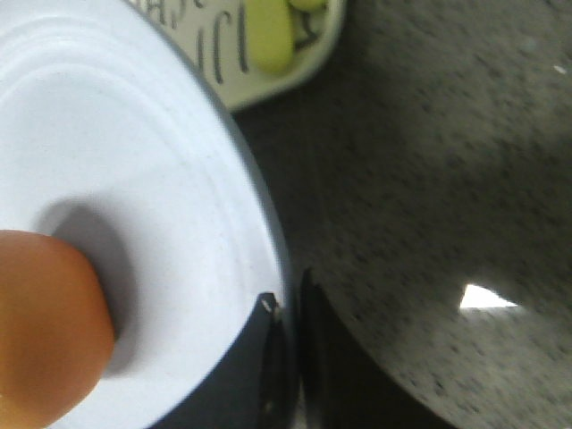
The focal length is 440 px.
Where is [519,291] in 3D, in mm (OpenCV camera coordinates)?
(80, 30, 151)

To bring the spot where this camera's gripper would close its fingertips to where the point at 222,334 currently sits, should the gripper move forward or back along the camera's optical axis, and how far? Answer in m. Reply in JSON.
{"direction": "forward", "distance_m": 0.023}

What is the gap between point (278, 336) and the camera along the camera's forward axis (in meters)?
0.089

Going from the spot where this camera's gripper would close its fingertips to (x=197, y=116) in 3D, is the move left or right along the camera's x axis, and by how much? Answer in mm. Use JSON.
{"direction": "left", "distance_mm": 27}

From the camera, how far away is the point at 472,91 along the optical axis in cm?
15.3

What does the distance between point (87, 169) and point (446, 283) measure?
0.139 meters

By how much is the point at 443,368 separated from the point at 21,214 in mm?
181

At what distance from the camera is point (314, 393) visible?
0.228 feet

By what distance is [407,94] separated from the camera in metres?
0.167

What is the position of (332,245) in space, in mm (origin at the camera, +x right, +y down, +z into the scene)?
(22, 18, 194)

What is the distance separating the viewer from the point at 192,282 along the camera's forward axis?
14.4 centimetres

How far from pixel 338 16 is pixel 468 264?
4.15 inches

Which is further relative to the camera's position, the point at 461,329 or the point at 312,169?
the point at 312,169

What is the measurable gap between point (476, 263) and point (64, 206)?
155 millimetres

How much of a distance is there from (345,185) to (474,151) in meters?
0.052

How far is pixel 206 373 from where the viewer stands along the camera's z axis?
0.146 metres

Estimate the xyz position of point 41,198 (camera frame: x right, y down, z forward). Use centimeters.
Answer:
(-9.6, -0.2, 17.7)

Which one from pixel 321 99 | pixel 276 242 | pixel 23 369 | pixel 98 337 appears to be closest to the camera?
pixel 276 242

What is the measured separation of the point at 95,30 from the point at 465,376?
0.572 ft

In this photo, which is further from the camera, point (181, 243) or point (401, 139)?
point (401, 139)

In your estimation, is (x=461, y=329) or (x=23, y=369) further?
(x=461, y=329)

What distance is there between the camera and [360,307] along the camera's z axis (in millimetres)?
188

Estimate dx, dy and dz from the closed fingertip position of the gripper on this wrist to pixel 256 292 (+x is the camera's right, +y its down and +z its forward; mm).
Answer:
(-10, -7, 9)

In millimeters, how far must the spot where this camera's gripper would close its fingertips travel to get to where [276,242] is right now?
25

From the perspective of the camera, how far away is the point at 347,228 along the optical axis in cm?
18.9

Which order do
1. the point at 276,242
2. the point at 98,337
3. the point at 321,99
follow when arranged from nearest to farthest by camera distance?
the point at 276,242 → the point at 98,337 → the point at 321,99

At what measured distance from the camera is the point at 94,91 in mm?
150
